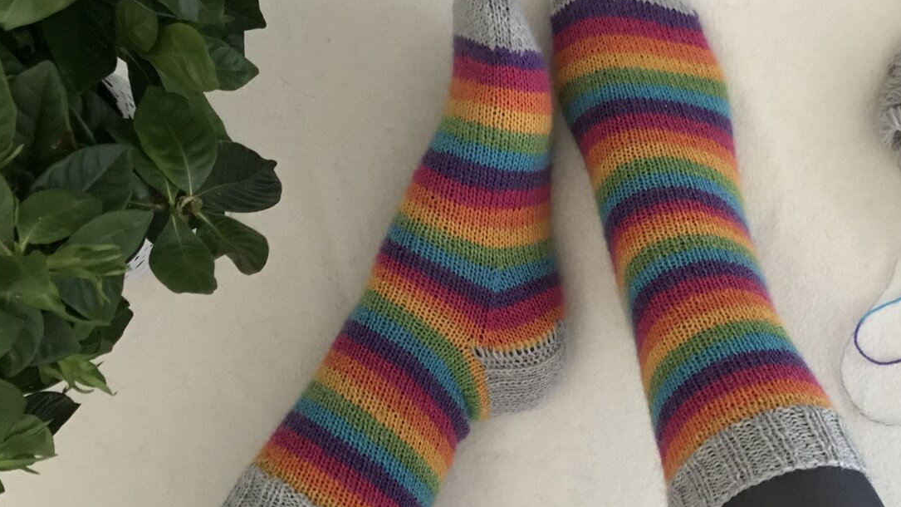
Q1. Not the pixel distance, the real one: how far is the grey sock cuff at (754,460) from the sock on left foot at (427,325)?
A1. 0.208 metres.

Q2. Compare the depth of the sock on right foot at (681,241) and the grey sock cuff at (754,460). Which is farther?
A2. The sock on right foot.

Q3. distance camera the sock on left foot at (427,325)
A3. 0.672 metres.

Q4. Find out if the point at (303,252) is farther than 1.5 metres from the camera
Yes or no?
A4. No.

